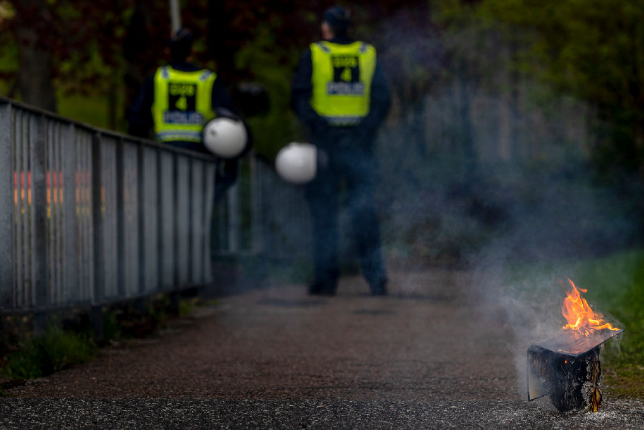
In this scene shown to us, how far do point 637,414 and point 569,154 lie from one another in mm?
26032

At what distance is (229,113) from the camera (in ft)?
52.6

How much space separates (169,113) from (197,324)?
10.9ft

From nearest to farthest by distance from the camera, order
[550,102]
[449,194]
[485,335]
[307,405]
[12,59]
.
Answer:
[307,405] < [485,335] < [449,194] < [550,102] < [12,59]

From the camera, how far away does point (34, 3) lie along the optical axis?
91.3ft

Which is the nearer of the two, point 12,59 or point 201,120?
point 201,120

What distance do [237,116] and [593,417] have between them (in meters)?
9.61

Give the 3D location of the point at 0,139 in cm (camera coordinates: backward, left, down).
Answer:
(-921, 165, -38)

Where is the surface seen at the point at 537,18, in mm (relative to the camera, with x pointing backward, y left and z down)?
(-40468, -4857, -4423)

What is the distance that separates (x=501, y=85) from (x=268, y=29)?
16.2 feet

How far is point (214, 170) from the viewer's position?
53.1ft

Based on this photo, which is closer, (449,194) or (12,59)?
(449,194)

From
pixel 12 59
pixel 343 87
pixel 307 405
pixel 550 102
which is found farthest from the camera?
pixel 12 59

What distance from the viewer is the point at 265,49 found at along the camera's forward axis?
32031 millimetres

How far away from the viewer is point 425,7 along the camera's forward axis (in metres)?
31.5

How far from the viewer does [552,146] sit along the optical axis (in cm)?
3362

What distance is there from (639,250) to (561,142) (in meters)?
7.12

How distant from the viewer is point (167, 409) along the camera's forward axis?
7.34 m

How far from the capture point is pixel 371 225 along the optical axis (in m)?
15.8

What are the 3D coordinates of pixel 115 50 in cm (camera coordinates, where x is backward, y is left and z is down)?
(-3356, 385, -306)

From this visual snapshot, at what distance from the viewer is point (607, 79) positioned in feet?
118

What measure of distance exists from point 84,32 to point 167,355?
21844 mm
